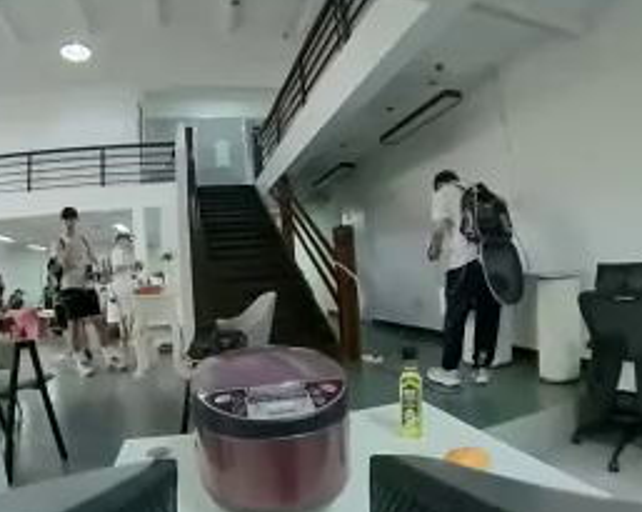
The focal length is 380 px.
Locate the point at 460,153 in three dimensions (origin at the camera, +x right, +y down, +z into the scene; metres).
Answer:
(1.413, -1.028, 3.702)

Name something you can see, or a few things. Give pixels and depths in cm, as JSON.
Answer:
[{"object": "bottle", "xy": [410, 395], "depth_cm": 78.8}]

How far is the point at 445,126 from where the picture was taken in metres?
3.865

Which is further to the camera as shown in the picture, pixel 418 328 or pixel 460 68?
pixel 418 328

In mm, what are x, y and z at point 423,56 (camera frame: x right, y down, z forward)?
(880, -1662, 2965)

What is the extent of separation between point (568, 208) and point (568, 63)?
3.531 feet

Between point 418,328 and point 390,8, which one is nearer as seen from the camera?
point 390,8

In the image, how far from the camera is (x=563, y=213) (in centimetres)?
268.3

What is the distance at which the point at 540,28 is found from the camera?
2512 millimetres

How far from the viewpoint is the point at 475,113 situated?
11.314 ft

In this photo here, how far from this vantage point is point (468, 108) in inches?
139.25

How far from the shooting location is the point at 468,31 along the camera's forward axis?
2.601 meters

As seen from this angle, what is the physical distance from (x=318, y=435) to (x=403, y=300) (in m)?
4.539

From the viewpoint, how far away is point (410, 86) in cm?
346.7

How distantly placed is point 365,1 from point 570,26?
5.250 ft

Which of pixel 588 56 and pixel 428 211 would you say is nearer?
pixel 588 56

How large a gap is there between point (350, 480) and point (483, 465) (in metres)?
0.233

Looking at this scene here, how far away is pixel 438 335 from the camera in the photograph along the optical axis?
4295 millimetres
